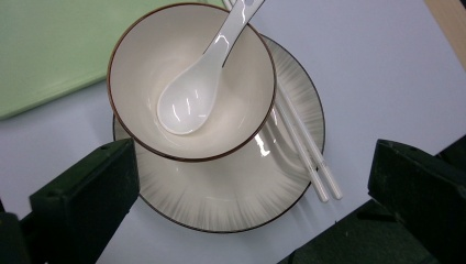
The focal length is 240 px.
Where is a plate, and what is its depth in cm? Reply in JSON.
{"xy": [226, 195], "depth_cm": 21.5}
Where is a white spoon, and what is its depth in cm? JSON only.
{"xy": [188, 96], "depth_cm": 20.0}
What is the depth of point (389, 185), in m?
0.08
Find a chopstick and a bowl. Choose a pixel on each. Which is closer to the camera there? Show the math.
Chopstick: at (284, 103), depth ≈ 23.6 cm
Bowl: at (165, 40), depth ≈ 19.0 cm
Comparison: 19.0 < 23.6
Closer: bowl
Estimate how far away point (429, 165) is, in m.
0.07
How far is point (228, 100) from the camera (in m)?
0.22
